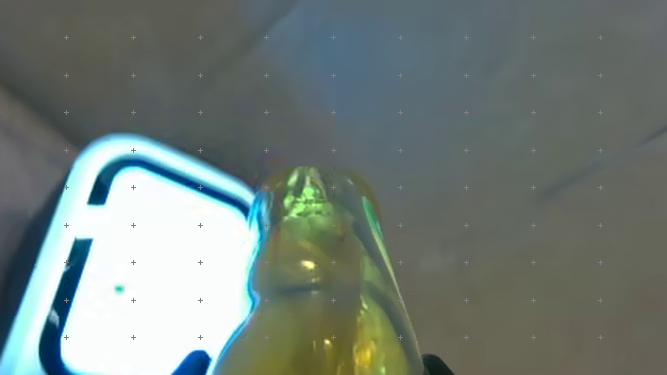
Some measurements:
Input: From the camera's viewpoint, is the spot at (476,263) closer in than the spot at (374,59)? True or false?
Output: false
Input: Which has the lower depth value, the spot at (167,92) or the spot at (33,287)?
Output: the spot at (33,287)
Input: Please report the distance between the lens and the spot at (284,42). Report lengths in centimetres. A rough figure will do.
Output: 23 centimetres
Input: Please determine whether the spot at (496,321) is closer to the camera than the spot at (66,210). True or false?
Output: false
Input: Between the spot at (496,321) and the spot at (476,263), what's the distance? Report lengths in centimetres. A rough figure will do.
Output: 5 centimetres
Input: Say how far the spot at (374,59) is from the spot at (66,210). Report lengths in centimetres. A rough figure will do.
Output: 14 centimetres
